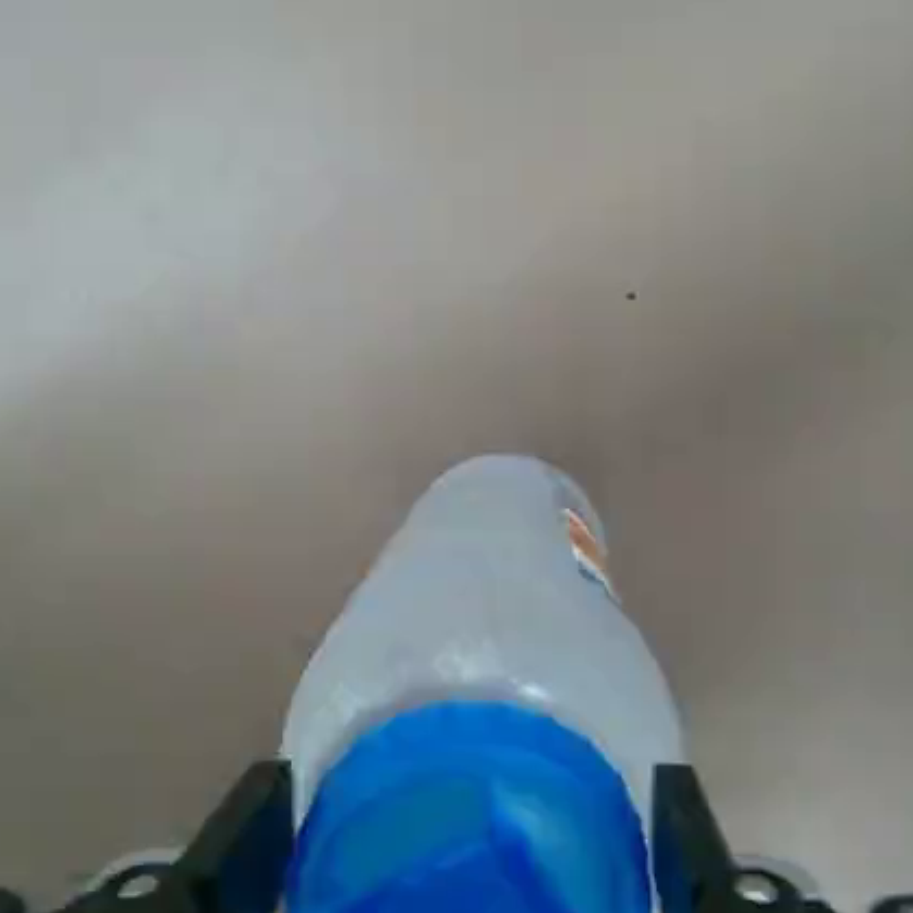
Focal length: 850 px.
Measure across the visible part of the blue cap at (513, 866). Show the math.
Actual span ≈ 5.5 cm
Edges: (290, 866), (646, 866)
Span in the image = 646 - 290 = 356 px
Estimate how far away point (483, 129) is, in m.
0.349
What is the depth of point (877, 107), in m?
0.344
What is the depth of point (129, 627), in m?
0.400
